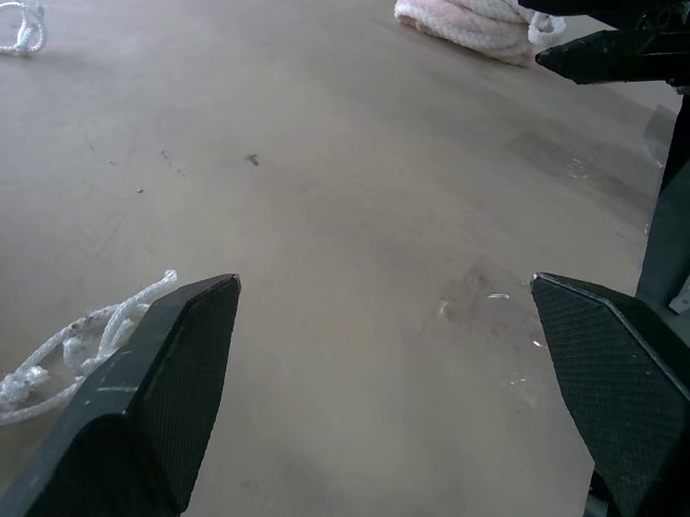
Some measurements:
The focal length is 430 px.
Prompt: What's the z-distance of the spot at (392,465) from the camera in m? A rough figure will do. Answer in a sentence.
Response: The spot at (392,465) appears at a camera distance of 0.11 meters.

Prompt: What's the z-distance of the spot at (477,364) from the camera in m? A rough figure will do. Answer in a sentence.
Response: The spot at (477,364) appears at a camera distance of 0.14 meters.

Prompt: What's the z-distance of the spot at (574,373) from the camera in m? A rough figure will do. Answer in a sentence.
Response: The spot at (574,373) appears at a camera distance of 0.08 meters.

